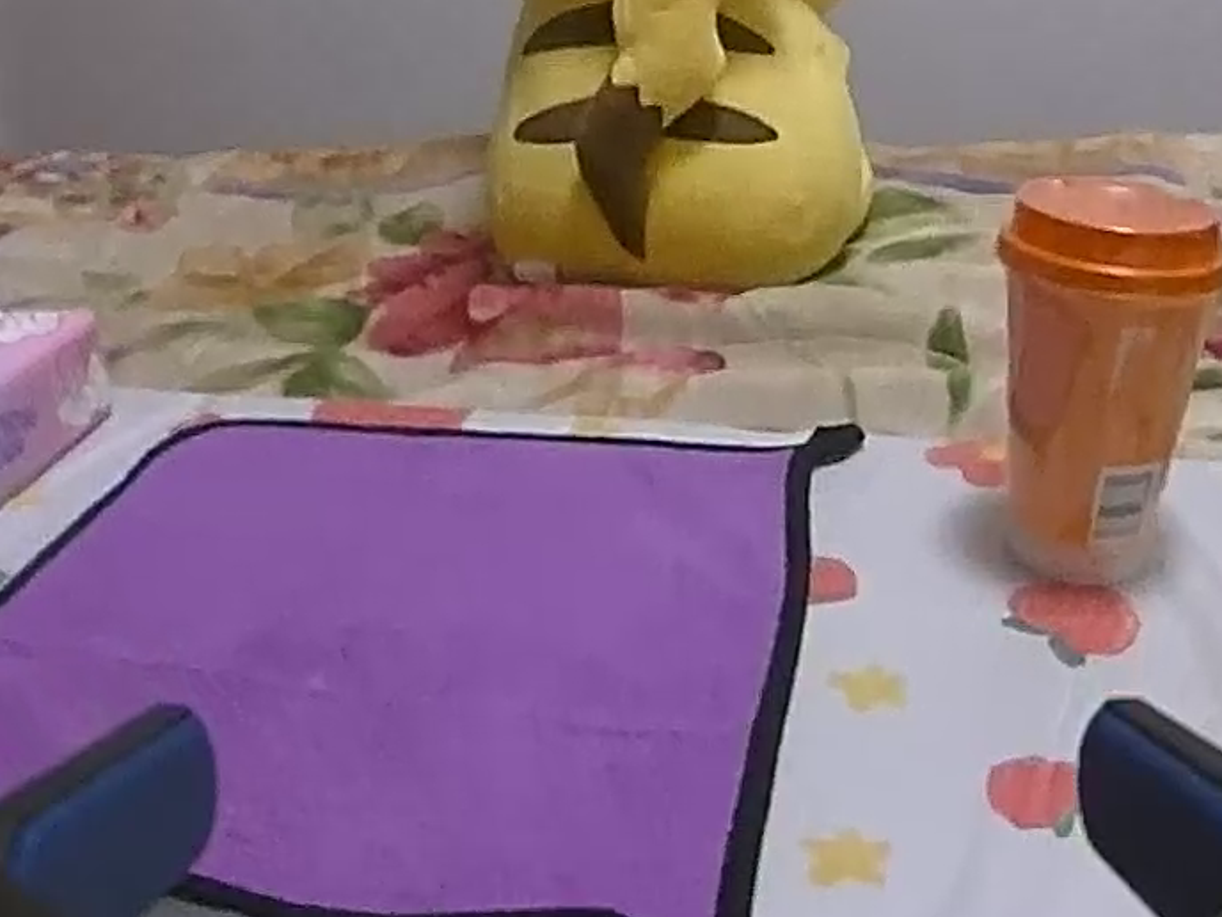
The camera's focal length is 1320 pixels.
1. To put the orange cup dead centre, is aiming the camera a bit more to the left the correct fix?
No
2. Cropping away the half of the image with the orange cup, which half would be kept, left or right?
Left
